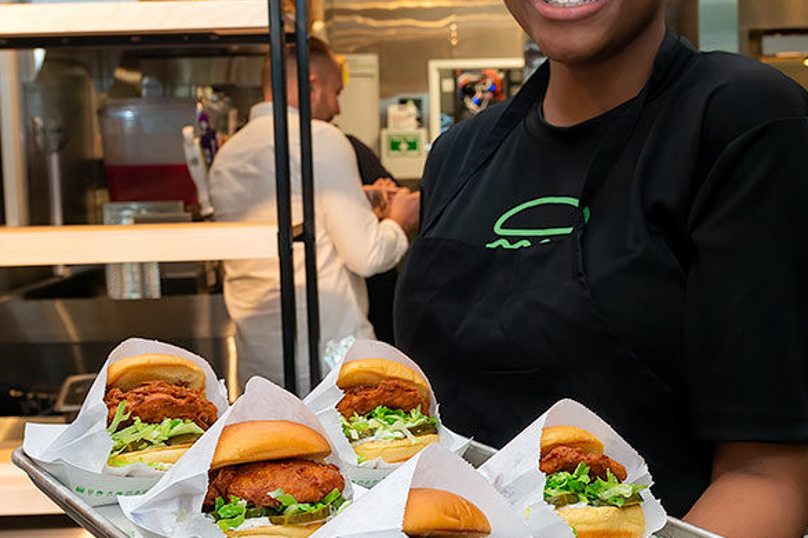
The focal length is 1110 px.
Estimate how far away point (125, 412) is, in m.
1.514
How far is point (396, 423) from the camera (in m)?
1.591
